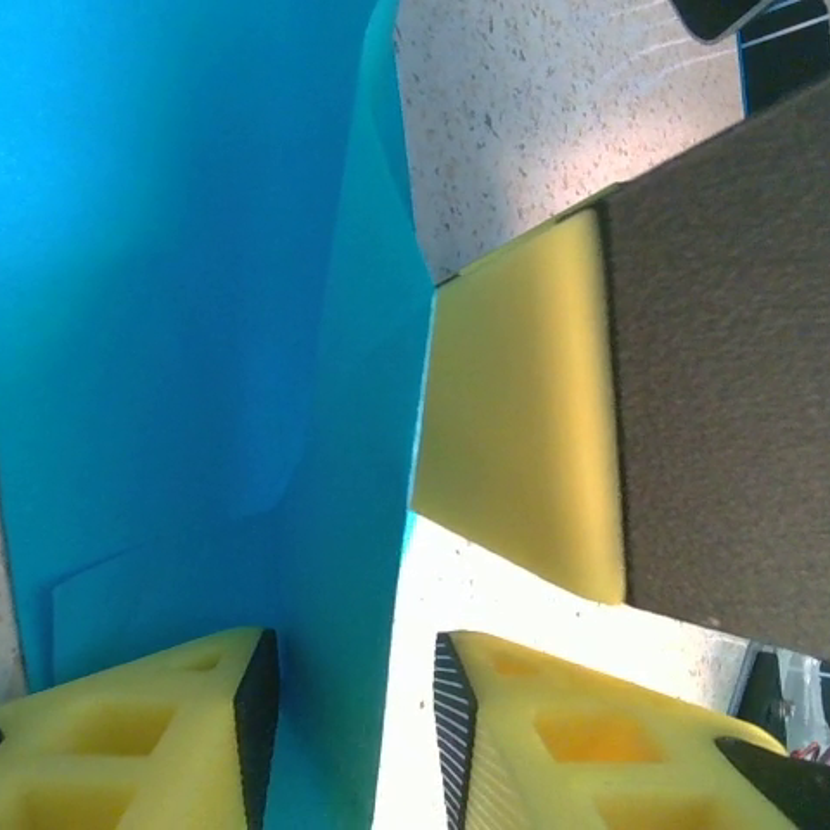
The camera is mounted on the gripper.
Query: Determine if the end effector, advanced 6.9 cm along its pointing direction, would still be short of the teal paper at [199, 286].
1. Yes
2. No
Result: 2.
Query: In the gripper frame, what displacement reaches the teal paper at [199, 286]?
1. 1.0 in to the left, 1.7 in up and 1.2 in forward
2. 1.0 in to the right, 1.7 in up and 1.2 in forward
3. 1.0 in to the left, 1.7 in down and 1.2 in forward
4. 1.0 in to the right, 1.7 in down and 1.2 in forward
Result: 1.
